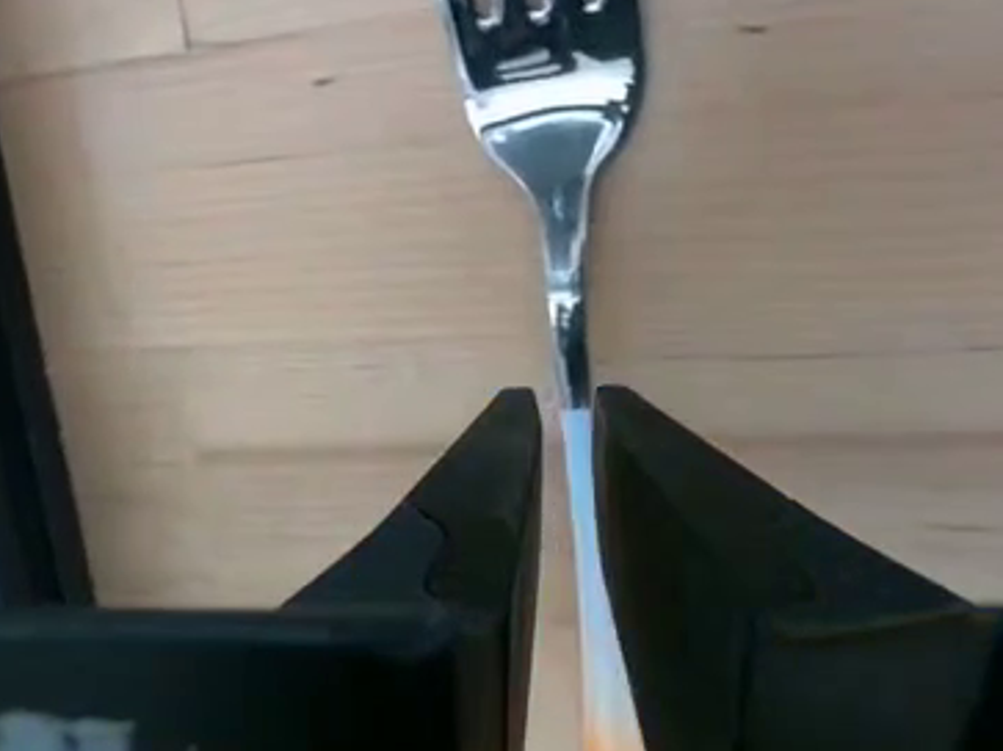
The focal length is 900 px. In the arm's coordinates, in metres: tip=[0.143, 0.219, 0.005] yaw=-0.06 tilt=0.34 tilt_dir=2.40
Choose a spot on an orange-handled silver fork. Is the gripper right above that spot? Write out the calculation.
Orange-handled silver fork: at (531, 31)
Where the gripper would land: (573, 395)
Offset right in the picture ≈ -0.005 m
Offset up in the picture ≈ 0.049 m
Picture right, in the arm's axes = (cos(yaw), sin(yaw)) = (cos(-0.06), sin(-0.06)) = (0.998, -0.060)
Picture up, in the arm's axes = (-sin(yaw), cos(yaw)) = (0.060, 0.998)
Move = offset right * picture right + offset up * picture up = -0.005 * (0.998, -0.060) + 0.049 * (0.060, 0.998) = (-0.002, 0.049) m
Goal = tip + move = (0.143, 0.219) + (-0.002, 0.049) = (0.141, 0.268) m
Length of the move = sqrt((-0.002)^2 + 0.049^2) = 0.049 m
Lined up (within 0.02 m)? 0.049 >= 0.02, so no
